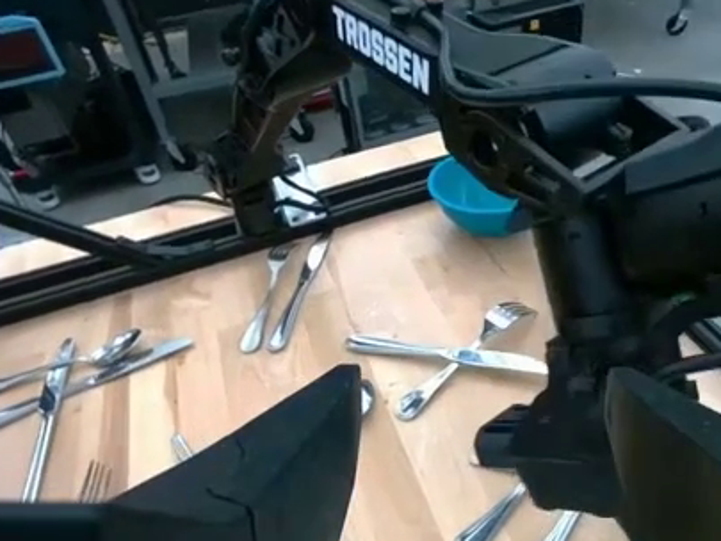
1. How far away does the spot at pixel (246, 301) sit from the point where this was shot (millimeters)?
about 697 mm
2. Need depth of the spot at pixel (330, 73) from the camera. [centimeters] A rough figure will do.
about 46 cm
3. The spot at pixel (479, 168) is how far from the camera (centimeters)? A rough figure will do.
about 27 cm
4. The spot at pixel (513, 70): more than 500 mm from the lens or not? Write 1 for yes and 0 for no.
0
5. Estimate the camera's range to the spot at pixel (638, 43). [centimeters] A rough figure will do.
about 331 cm
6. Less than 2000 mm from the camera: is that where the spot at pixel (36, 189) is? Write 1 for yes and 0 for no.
0
